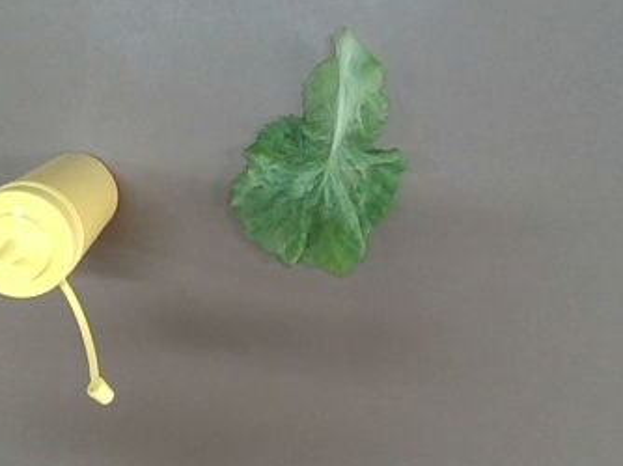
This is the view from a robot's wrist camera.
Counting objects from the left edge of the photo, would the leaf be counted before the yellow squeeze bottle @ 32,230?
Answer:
no
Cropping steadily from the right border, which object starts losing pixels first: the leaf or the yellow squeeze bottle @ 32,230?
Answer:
the leaf
